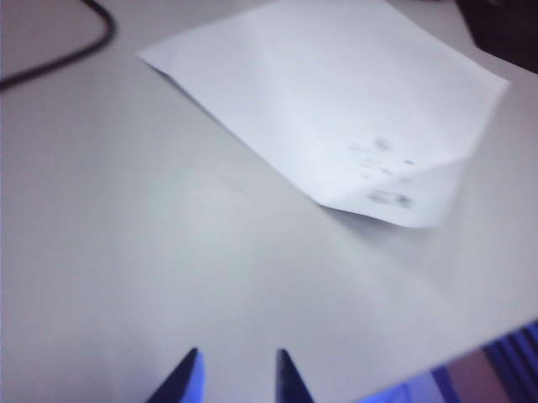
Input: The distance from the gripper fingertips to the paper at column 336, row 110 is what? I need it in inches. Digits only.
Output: 8.4
